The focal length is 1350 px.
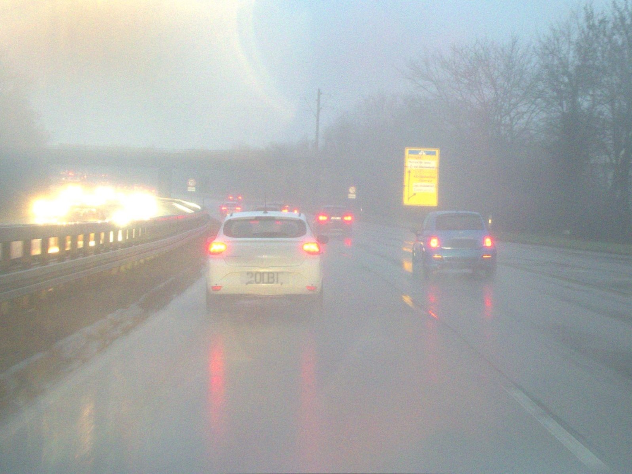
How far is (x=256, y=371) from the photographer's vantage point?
1863 cm

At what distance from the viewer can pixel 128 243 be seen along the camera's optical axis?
27882 millimetres

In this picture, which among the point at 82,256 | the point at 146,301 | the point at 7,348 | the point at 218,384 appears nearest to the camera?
the point at 7,348

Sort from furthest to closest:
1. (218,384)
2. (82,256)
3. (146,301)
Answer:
(82,256)
(146,301)
(218,384)

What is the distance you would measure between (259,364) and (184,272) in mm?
1620

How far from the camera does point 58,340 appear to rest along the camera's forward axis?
47.0ft

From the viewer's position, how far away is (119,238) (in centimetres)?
2648

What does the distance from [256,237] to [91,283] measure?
600 cm

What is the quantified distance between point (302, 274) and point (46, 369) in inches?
274

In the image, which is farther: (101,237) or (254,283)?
(101,237)

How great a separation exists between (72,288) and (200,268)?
3.72 m

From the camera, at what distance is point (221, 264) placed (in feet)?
61.3

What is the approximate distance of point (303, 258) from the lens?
1866cm

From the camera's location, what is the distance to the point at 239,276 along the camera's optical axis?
1860 cm

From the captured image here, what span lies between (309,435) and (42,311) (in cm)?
397

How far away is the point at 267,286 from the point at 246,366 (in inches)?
44.7

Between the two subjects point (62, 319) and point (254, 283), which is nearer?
point (62, 319)

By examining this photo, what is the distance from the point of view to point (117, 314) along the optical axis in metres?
18.1

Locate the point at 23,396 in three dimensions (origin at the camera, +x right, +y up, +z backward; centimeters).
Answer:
(-238, -128, -1100)

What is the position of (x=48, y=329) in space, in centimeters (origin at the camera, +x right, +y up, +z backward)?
(-309, -106, -1570)

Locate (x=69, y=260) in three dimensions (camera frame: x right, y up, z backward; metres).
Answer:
(-3.88, -0.36, -21.33)

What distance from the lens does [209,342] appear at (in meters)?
18.6

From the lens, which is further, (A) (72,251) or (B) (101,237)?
(B) (101,237)
